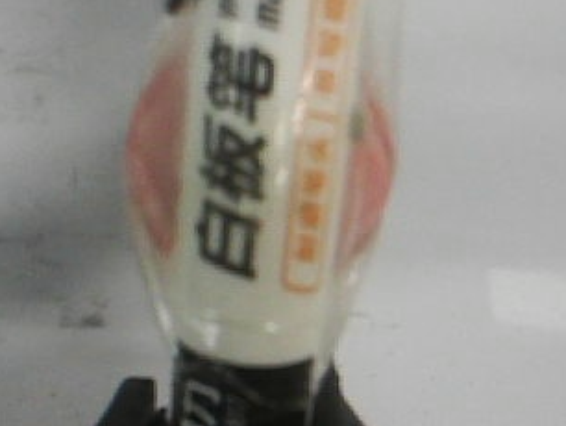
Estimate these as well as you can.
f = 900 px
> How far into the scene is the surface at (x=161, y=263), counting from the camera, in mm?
93 mm.
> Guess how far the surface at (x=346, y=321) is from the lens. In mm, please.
157 mm.
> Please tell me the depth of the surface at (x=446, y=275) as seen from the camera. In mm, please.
162 mm.
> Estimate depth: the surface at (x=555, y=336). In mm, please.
170 mm.
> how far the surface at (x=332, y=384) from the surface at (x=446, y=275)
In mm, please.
58 mm.
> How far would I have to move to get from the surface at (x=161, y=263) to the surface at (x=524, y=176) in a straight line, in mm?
79 mm.
